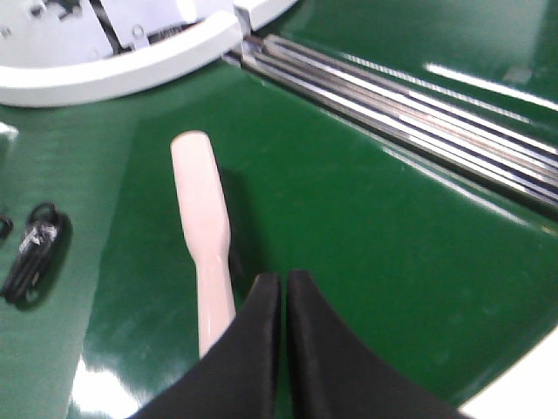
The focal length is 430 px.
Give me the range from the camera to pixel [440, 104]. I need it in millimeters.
Approximately 467 mm.

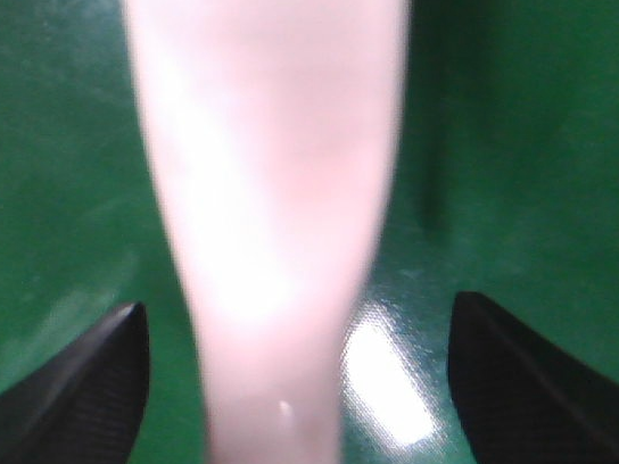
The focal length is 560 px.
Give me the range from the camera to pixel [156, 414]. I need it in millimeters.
Approximately 178 mm.

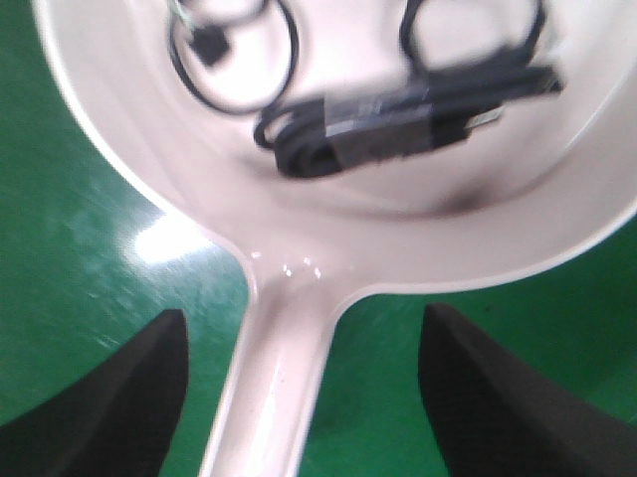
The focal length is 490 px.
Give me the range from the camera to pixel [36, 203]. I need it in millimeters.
Approximately 233 mm.

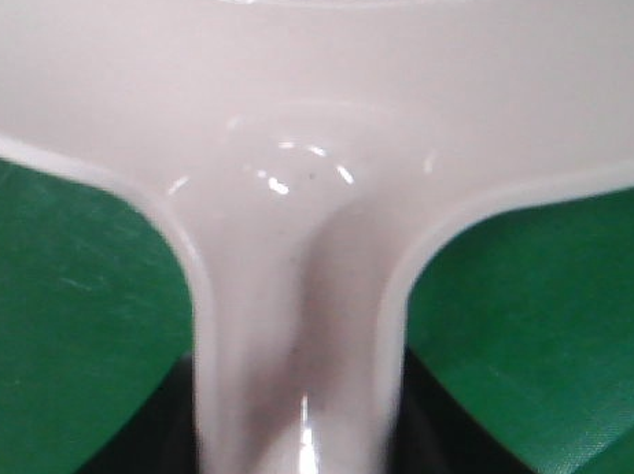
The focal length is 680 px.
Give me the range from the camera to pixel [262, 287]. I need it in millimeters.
Approximately 104 mm.

